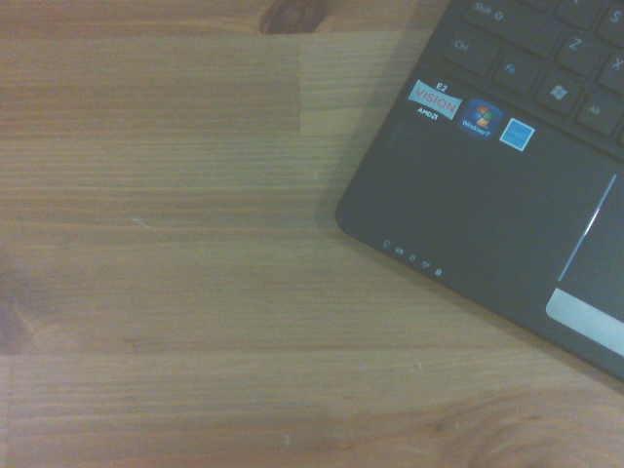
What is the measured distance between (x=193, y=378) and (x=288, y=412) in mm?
41

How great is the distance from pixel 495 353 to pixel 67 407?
0.578 ft

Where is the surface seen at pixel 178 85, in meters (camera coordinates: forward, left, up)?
(0.264, 0.058, 0.069)

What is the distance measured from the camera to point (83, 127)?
0.263 metres

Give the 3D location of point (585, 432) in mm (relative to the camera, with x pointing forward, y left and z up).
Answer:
(234, -109, -75)

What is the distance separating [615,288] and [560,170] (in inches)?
2.03

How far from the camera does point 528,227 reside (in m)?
0.240

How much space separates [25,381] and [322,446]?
0.125m

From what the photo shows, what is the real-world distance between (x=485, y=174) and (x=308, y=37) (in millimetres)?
99

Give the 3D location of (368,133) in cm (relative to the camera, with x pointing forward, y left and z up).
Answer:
(25.6, -2.6, 4.7)

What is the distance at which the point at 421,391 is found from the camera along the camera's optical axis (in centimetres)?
23.9

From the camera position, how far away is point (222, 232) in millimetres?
252

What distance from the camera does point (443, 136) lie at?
0.247m

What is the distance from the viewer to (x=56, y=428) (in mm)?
244

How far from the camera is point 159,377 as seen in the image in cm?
24.5

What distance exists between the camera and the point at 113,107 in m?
0.263

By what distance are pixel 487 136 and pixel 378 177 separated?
0.157 feet

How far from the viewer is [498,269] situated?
238 mm
